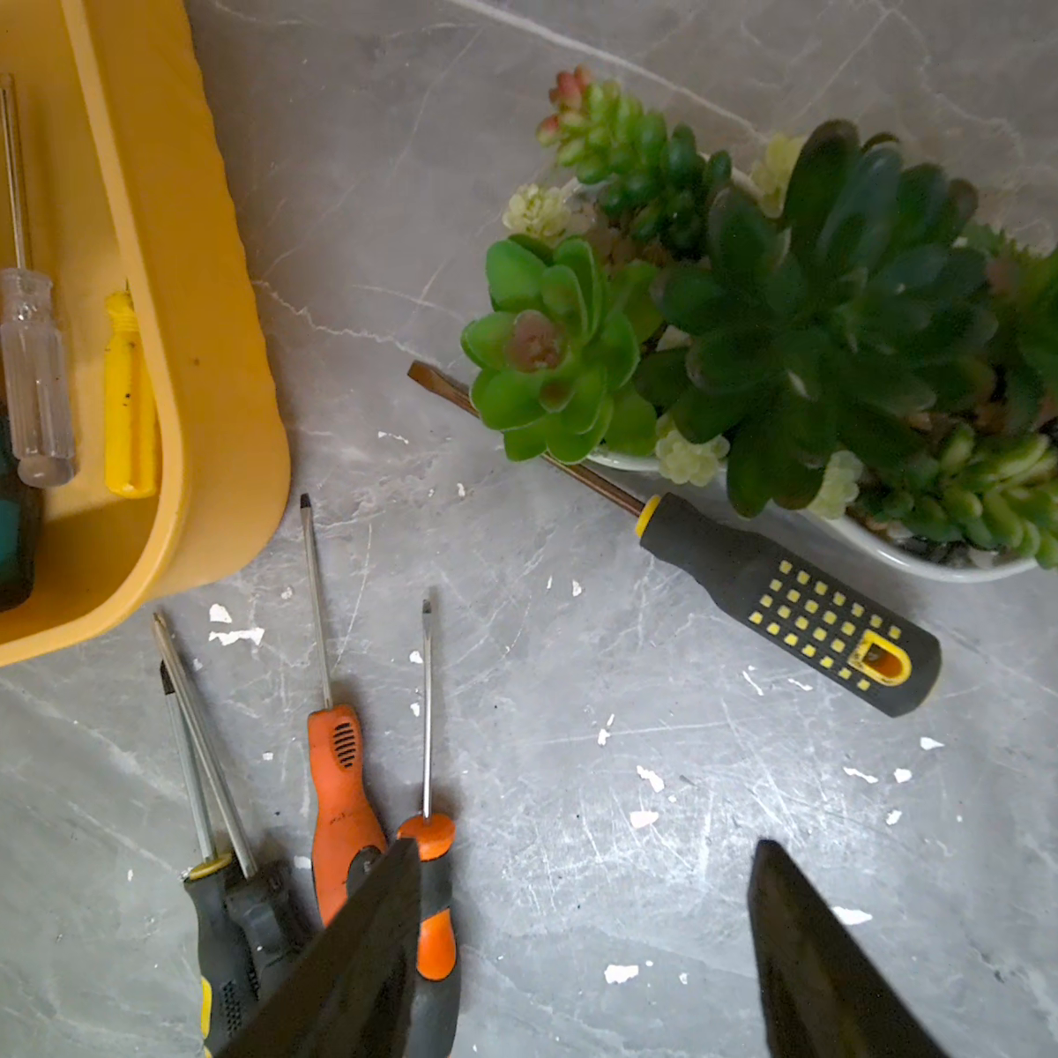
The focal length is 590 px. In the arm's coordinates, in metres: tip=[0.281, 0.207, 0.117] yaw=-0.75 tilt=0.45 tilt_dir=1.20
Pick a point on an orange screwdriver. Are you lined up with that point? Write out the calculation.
Orange screwdriver: at (436, 1004)
Spot straight below the gripper: (623, 668)
Gap right in the picture ≈ -0.061 m
Gap up in the picture ≈ -0.108 m
Picture right, in the arm's axes = (cos(yaw), sin(yaw)) = (cos(-0.75), sin(-0.75)) = (0.732, -0.682)
Picture up, in the arm's axes = (-sin(yaw), cos(yaw)) = (0.682, 0.732)
Move = gap right * picture right + gap up * picture up = -0.061 * (0.732, -0.682) + (-0.108) * (0.682, 0.732) = (-0.118, -0.037) m
New position = tip + move = (0.281, 0.207) + (-0.118, -0.037) = (0.163, 0.170) m
Length of the move = sqrt((-0.118)^2 + (-0.037)^2) = 0.124 m
Lined up (within 0.02 m)? 0.124 >= 0.02, so no
